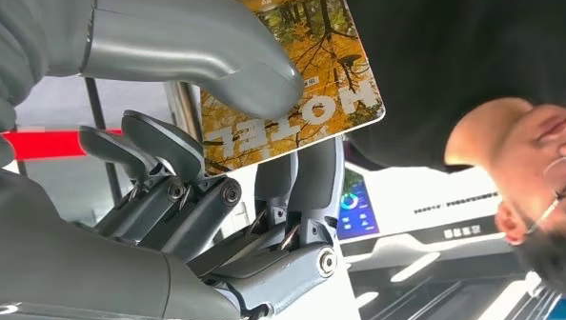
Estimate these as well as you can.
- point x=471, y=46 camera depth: 59.0 centimeters
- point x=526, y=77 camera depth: 57.9 centimeters
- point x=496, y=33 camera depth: 57.7 centimeters
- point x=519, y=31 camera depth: 57.3 centimeters
